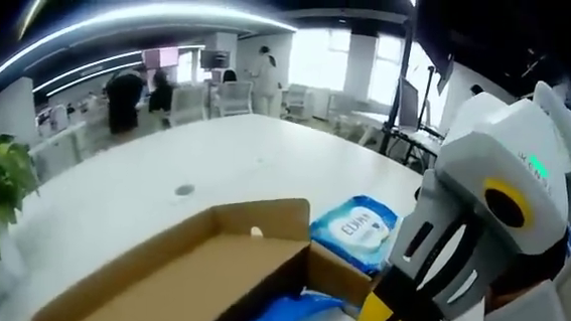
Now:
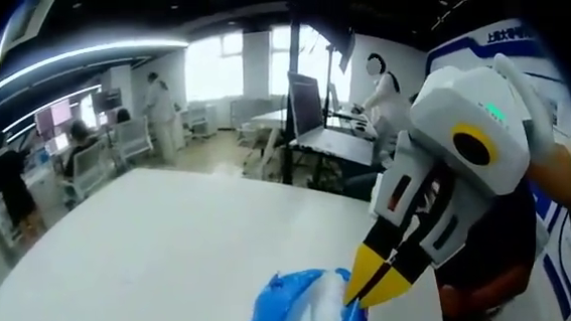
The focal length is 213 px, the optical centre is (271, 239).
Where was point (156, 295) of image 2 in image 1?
[291, 173]
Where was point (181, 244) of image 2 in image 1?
[309, 157]
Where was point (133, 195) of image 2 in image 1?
[259, 126]
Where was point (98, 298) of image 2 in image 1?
[234, 165]
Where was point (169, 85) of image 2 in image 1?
[277, 62]
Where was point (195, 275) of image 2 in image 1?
[322, 172]
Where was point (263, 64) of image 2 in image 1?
[366, 68]
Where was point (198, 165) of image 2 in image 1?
hidden
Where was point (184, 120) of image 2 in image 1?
[283, 98]
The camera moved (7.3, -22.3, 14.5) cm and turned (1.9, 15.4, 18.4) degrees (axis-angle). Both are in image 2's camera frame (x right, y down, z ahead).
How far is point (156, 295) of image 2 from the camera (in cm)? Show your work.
In image 1: (291, 173)
Lens distortion: too large to triangulate
Depth by eye ≈ 32.7 cm
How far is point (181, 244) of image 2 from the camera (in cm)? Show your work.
In image 1: (309, 157)
Lens distortion: too large to triangulate
Depth by eye ≈ 43.0 cm
